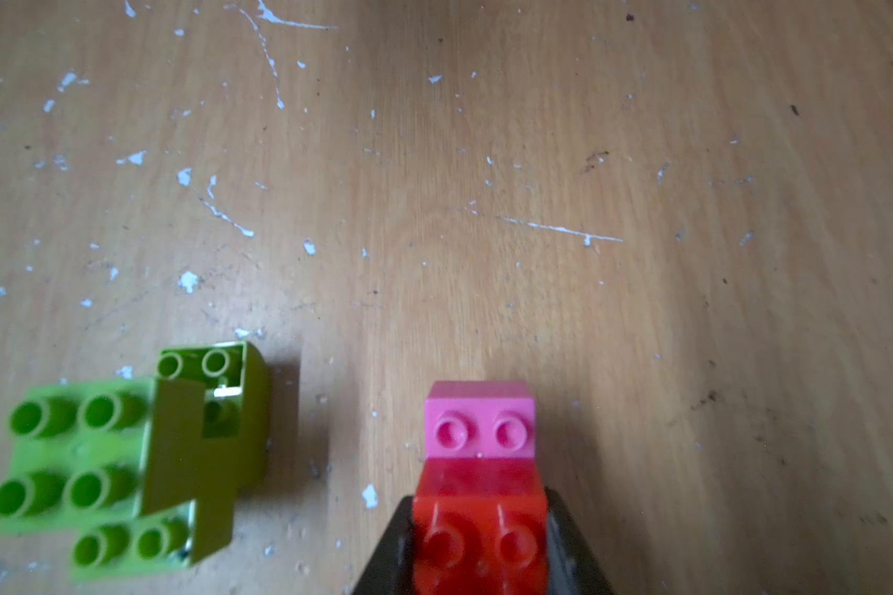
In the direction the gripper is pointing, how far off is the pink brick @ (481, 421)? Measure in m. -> ~0.011 m
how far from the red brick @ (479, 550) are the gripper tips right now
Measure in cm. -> ~1.7 cm
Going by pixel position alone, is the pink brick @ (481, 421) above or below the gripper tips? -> Above
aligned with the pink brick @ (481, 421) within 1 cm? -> No
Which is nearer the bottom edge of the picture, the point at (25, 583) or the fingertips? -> The point at (25, 583)
